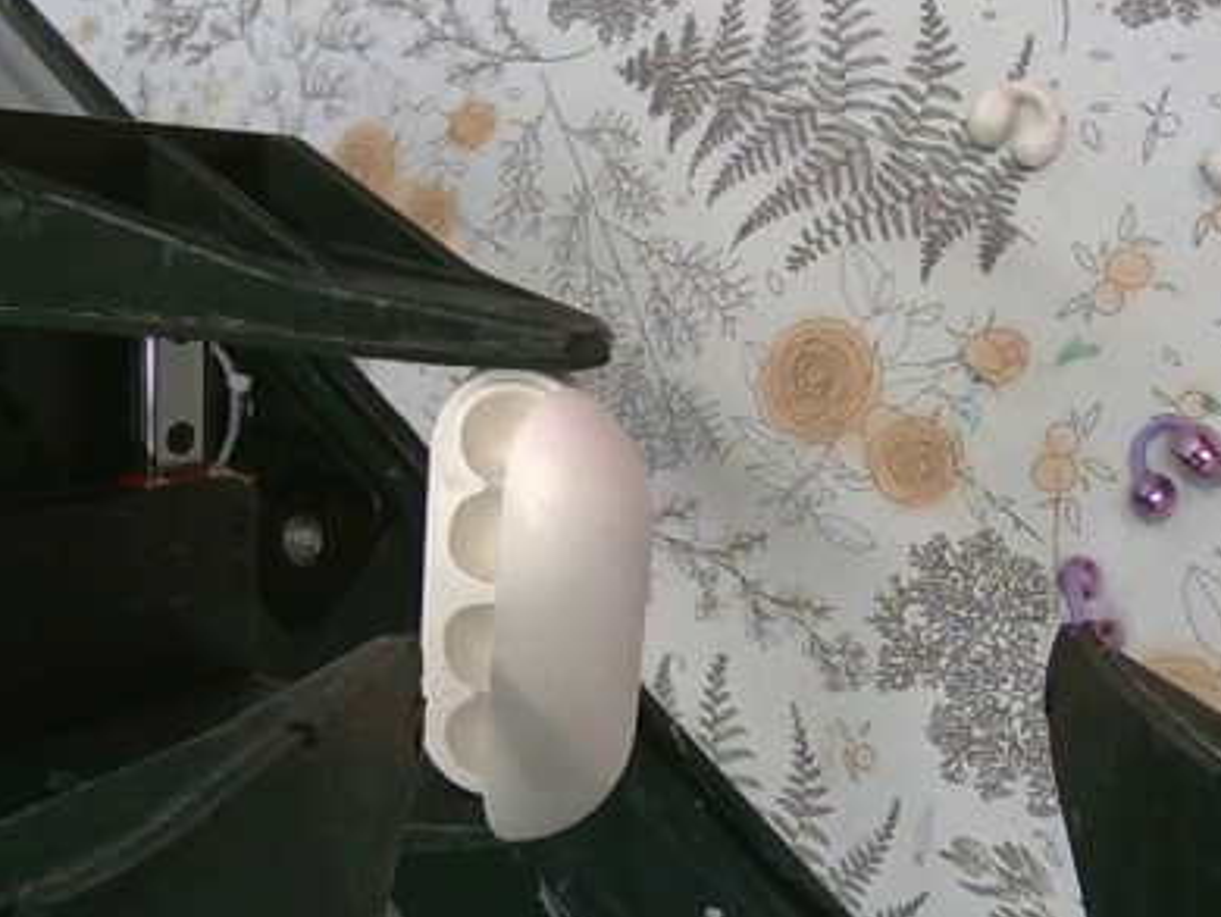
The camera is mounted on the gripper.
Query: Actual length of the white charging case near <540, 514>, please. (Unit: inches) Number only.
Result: 2.6
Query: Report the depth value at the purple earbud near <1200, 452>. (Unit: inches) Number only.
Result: 12.6
